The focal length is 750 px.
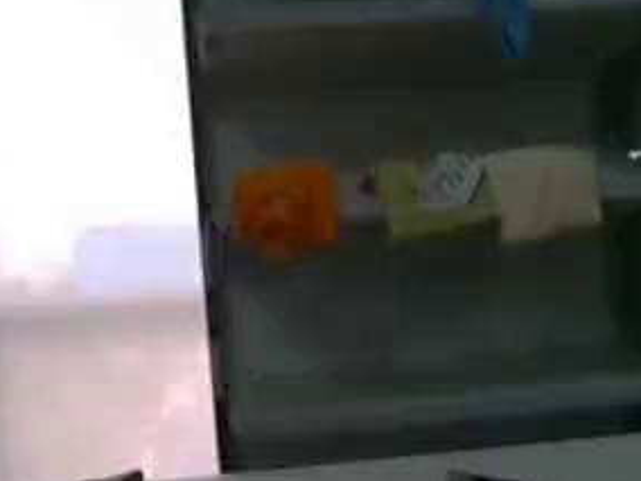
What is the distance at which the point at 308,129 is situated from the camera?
167.7 centimetres

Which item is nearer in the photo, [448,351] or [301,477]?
[301,477]

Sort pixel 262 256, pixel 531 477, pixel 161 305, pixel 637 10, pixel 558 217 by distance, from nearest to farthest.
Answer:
pixel 531 477
pixel 558 217
pixel 637 10
pixel 262 256
pixel 161 305

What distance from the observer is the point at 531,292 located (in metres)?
1.70

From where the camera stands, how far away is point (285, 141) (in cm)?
166.9

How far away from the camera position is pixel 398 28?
1.40 m

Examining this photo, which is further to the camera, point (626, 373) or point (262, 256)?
point (262, 256)

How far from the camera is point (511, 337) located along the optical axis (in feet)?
5.54

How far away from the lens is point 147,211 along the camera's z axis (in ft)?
5.91

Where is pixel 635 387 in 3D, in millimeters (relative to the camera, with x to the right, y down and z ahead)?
(548, 260, 1341)

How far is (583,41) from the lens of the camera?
1.58m

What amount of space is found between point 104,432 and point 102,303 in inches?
12.54

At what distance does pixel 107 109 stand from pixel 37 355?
24.74 inches

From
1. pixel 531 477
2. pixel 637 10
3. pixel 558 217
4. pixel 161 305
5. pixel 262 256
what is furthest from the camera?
pixel 161 305

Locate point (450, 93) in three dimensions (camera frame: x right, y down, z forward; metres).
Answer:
(0.283, -0.323, 1.725)

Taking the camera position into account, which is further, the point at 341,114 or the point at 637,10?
the point at 341,114

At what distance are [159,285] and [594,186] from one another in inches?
39.13

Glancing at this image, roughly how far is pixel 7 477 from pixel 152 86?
40.50 inches

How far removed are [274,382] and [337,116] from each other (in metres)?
0.60

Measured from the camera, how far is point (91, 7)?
5.948ft

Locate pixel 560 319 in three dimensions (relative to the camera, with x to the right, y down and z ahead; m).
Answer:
(0.531, 0.180, 1.707)

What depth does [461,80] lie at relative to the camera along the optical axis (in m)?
1.73

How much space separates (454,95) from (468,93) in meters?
0.03
